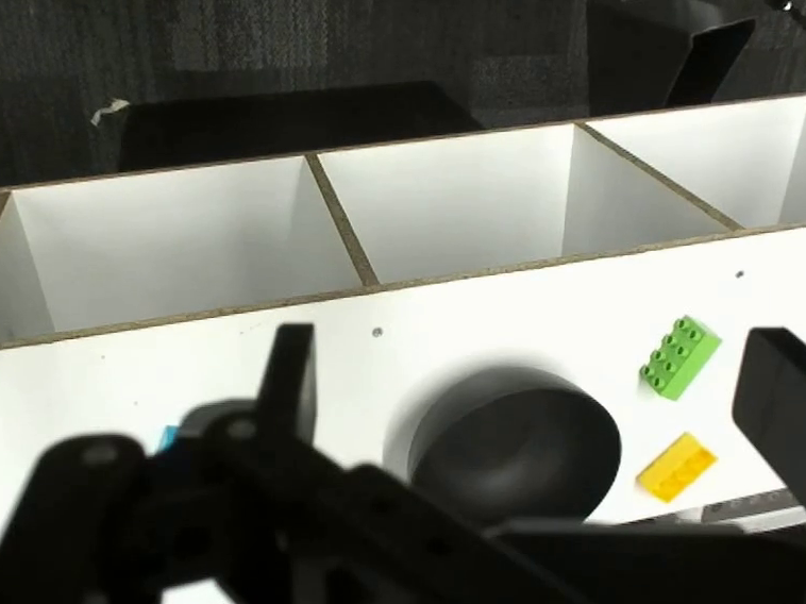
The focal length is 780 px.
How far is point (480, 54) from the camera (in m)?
1.383
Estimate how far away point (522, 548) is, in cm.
9.0
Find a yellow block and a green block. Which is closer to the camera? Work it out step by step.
Yellow block: pixel (677, 467), depth: about 75.0 cm
Green block: pixel (687, 347), depth: about 67.4 cm
Comparison: 67.4 < 75.0
Closer: green block
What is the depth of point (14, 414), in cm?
53.6
